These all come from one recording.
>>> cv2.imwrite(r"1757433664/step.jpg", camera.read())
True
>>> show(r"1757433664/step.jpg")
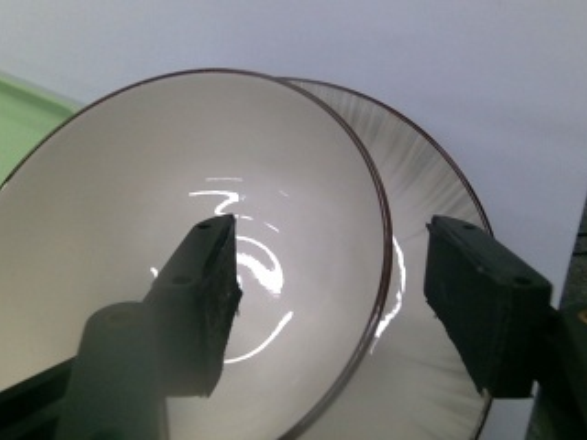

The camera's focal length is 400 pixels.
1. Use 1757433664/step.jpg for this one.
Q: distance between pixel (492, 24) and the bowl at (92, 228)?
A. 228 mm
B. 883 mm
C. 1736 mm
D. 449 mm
A
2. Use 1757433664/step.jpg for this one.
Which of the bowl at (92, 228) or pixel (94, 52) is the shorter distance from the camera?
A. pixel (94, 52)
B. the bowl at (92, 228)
B
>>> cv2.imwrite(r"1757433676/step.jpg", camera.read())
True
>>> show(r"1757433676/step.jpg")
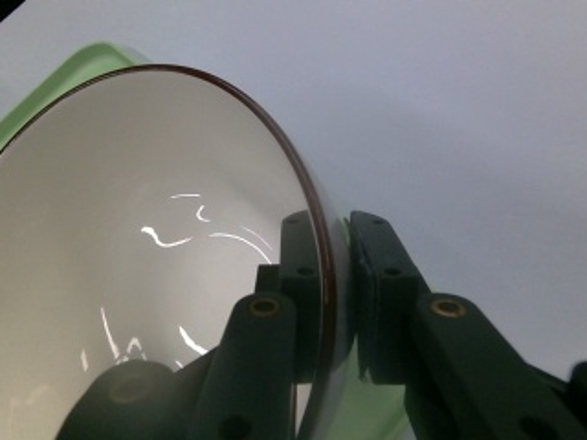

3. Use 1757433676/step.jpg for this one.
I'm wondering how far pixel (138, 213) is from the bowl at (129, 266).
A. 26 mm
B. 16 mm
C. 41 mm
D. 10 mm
A
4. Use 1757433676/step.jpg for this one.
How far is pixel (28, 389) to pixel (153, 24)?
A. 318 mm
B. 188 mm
A
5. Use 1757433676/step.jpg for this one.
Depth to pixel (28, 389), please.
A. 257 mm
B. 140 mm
B
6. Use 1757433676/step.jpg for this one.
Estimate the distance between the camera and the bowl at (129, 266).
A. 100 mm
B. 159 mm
B
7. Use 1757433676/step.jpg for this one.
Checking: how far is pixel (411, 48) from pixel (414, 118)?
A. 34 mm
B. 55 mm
B
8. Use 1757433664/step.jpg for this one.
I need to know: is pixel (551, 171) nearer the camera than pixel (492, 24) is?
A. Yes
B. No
A
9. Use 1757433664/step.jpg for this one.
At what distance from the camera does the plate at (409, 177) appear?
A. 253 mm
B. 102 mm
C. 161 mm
C
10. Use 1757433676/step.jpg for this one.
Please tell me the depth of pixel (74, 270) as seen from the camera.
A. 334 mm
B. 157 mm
B
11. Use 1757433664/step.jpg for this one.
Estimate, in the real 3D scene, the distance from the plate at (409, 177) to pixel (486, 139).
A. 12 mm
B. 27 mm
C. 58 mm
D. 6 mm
C
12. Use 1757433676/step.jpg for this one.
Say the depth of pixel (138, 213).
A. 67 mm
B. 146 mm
B
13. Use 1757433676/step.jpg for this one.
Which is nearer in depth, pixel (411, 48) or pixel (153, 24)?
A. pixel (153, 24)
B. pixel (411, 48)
B
